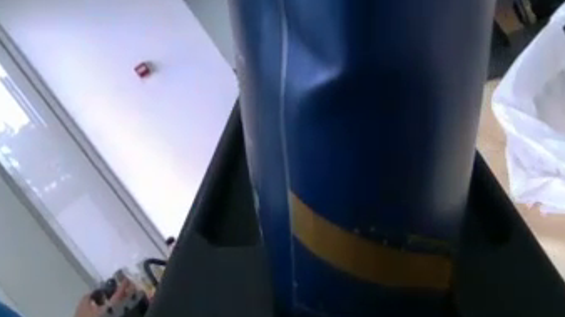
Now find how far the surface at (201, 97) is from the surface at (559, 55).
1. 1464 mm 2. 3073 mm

2. 3073 mm

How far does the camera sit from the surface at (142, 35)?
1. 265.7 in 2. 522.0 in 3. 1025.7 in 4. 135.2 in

4. 135.2 in

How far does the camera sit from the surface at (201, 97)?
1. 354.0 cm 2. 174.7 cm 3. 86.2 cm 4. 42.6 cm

1. 354.0 cm

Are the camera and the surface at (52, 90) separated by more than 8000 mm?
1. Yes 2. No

2. No

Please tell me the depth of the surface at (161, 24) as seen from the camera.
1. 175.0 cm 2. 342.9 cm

2. 342.9 cm

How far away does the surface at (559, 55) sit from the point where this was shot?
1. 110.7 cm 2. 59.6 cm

2. 59.6 cm

